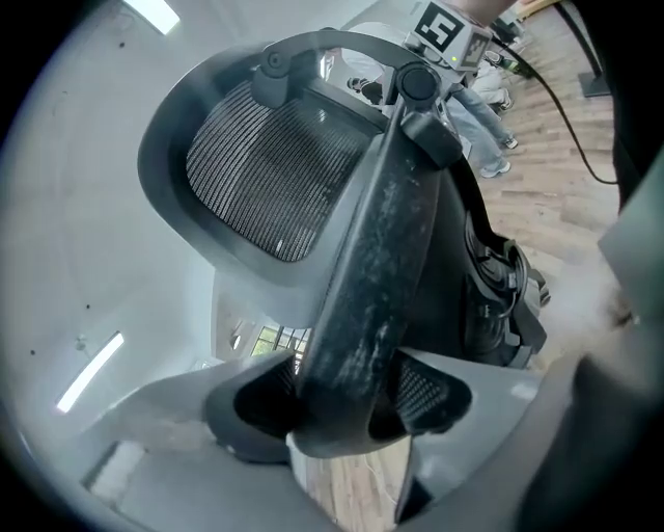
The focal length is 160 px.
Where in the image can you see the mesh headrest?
(274, 171)

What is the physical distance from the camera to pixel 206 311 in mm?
2091

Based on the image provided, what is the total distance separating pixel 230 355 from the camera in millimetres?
4289
